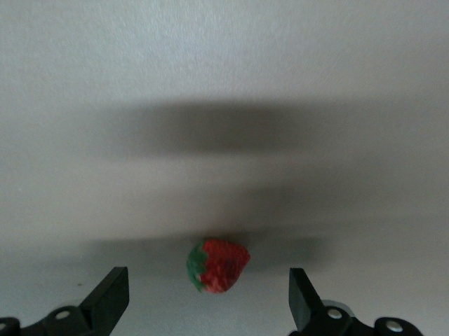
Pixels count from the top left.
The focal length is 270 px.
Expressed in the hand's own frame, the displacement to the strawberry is 0.2 inches to the right, 0.3 inches up and 0.1 inches back.
